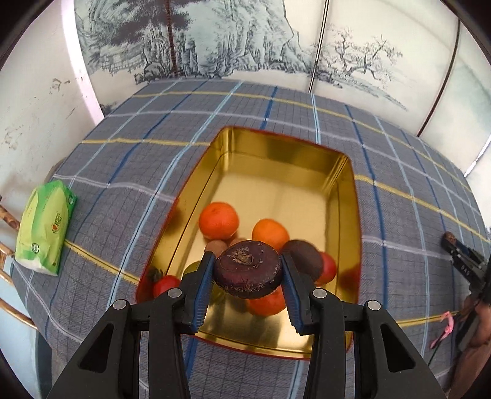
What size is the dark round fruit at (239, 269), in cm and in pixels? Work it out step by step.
Real size ≈ 3.9 cm
Edge pixels: (213, 269), (282, 269)
Size in the image = 282 - 213 = 69 px
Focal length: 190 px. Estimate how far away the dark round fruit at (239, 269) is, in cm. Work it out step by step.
Distance = focal length * real size / size in the image = 190 * 3.9 / 69 = 10.7 cm
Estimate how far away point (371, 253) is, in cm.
19.1
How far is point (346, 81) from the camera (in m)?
0.463
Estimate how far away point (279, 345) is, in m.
0.140
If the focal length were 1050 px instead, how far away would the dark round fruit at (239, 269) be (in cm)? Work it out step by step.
Distance = focal length * real size / size in the image = 1050 * 3.9 / 69 = 59.3 cm
